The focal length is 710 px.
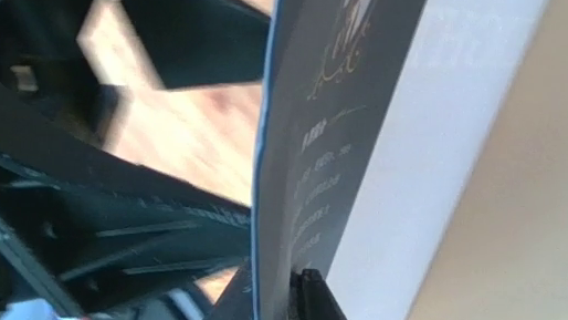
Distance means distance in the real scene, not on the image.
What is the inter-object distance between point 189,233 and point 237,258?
0.022 metres

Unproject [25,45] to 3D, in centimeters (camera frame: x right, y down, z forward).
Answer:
(-8.7, -3.8, 24.2)

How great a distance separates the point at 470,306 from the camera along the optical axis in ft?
0.941

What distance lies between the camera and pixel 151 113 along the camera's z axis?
478mm

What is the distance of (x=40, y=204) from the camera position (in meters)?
0.203

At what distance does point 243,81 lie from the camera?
307mm

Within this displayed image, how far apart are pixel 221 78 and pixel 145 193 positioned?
11.1 cm

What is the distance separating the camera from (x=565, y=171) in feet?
0.826

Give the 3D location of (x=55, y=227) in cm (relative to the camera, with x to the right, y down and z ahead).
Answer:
(-6.8, 2.0, 21.1)

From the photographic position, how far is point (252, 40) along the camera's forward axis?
289 mm

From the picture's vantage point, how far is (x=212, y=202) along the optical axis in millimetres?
217

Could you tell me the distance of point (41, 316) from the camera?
2.127 feet

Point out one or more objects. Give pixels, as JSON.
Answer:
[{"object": "thin dark cover", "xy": [344, 32]}]
